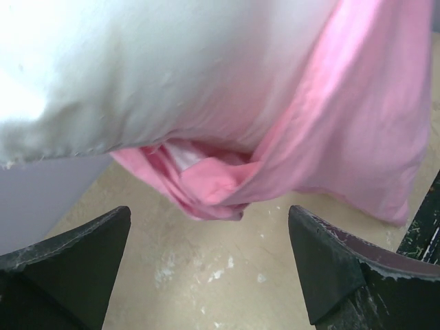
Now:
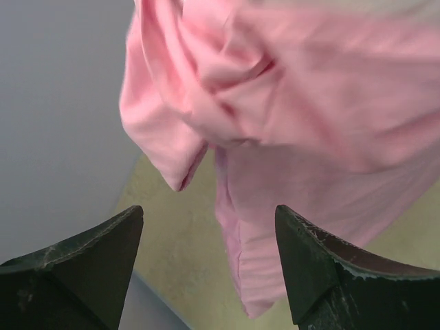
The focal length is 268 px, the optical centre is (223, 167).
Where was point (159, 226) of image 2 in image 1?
hidden
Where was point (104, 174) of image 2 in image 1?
[48, 196]
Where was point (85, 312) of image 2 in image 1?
on the gripper
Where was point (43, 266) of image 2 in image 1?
on the gripper
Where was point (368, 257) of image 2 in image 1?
on the gripper
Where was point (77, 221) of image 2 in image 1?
[1, 240]
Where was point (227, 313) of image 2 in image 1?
out of view
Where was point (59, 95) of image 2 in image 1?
hidden
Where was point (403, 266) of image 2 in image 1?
on the gripper
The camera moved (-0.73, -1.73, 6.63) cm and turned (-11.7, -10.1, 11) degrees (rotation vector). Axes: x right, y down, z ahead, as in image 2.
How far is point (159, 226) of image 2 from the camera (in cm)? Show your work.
Match in image 1: hidden, so can't triangulate
Depth ≈ 66.2 cm
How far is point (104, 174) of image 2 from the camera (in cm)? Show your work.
Match in image 1: (48, 196)
Lens distortion: small
Without the rotation = (48, 196) rotated by (11.7, 10.1, -11) degrees = (113, 167)
Parallax in x = 113 - 104 = 9 px, too small to triangulate
Depth ≈ 67.9 cm
